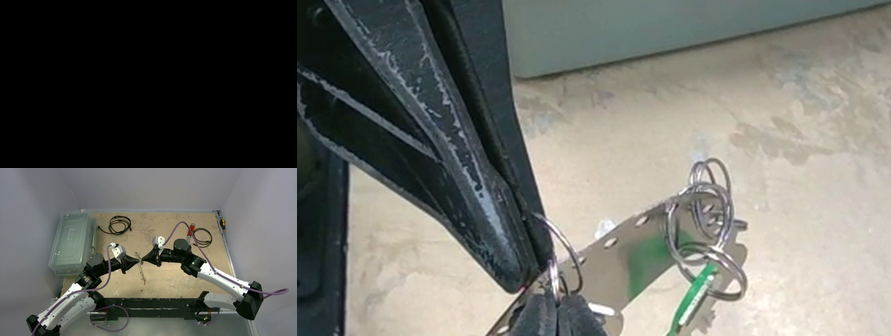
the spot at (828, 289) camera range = 17.6 in
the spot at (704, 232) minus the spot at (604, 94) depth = -14.1 in
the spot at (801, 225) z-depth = 18.7 in
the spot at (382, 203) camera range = 19.2 in
